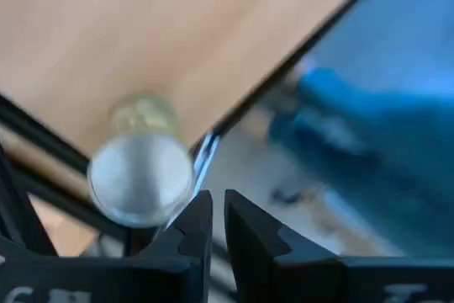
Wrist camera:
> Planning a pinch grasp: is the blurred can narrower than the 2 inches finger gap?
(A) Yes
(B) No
B
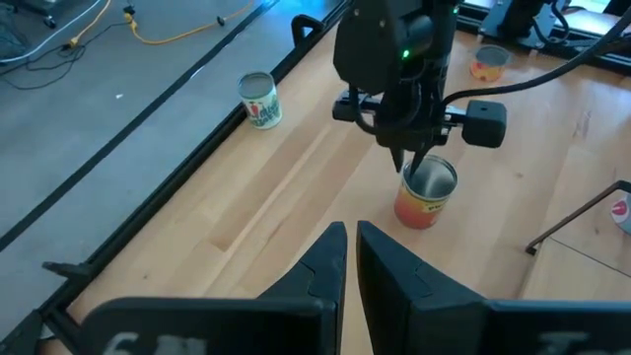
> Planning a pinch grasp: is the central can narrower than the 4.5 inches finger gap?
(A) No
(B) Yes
B
